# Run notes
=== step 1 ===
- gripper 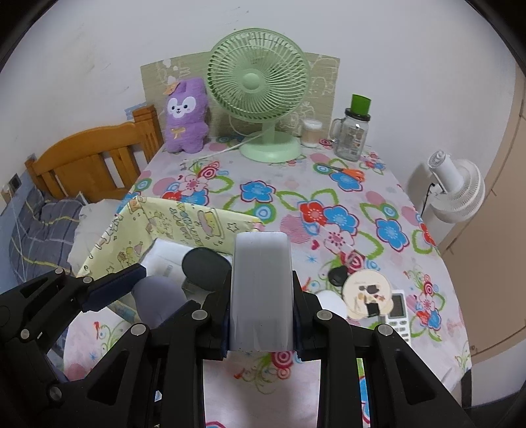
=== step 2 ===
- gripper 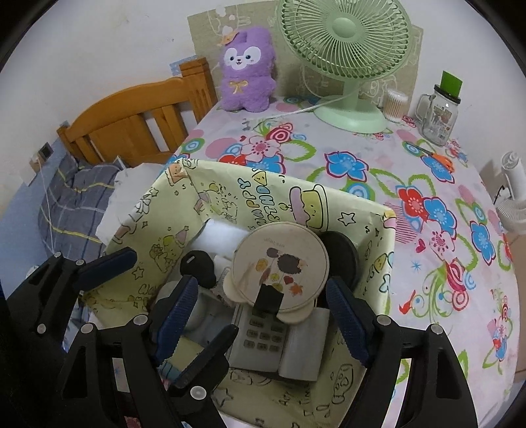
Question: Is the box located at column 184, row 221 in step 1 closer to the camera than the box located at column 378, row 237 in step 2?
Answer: No.

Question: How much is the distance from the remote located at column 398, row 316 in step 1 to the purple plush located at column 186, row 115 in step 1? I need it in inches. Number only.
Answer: 24.6

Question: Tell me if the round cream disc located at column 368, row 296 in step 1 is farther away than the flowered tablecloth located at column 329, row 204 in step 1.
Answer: No.

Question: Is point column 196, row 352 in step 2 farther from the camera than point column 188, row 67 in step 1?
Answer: No.

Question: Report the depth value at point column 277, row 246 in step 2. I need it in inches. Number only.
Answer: 6.1

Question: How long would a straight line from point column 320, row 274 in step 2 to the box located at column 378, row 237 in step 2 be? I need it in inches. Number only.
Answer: 2.0

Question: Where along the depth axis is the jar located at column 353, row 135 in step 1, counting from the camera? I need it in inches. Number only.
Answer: 18.1

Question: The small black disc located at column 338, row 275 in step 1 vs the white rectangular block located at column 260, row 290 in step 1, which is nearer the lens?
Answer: white rectangular block

